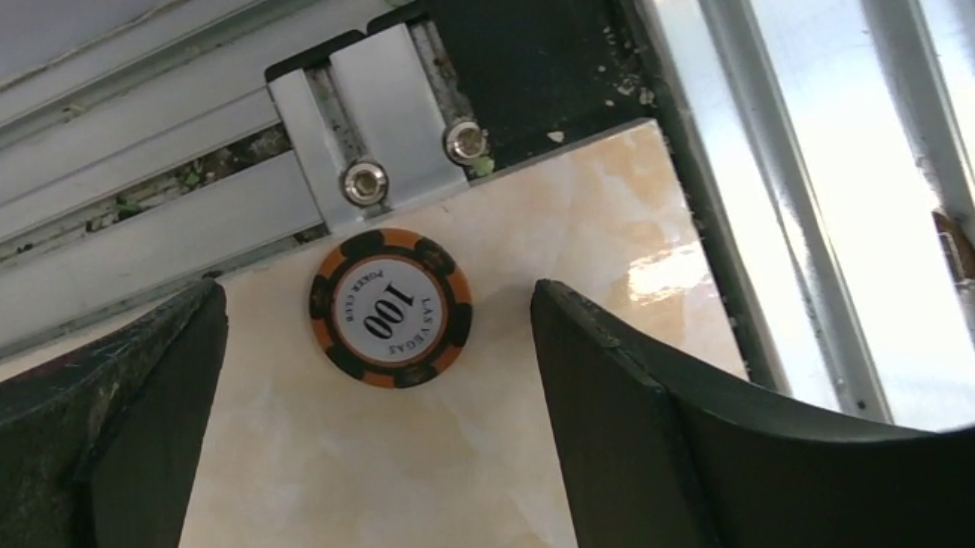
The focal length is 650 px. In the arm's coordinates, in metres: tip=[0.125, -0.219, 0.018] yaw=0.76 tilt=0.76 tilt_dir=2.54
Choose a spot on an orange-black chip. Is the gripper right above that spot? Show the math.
Orange-black chip: at (388, 303)
Where the gripper would land: (391, 282)
Offset right in the picture ≈ -0.001 m
Offset up in the picture ≈ -0.005 m
Picture right, in the arm's axes = (cos(yaw), sin(yaw)) = (cos(0.76), sin(0.76)) = (0.725, 0.689)
Picture up, in the arm's axes = (-sin(yaw), cos(yaw)) = (-0.689, 0.725)
Move = offset right × picture right + offset up × picture up = -0.001 × (0.725, 0.689) + (-0.005) × (-0.689, 0.725) = (0.003, -0.004) m
Goal = tip + move = (0.125, -0.219) + (0.003, -0.004) = (0.128, -0.223) m
Length of the move = √(0.003² + (-0.004)²) = 0.005 m
Lined up (within 0.02 m)? 0.005 < 0.02, so yes
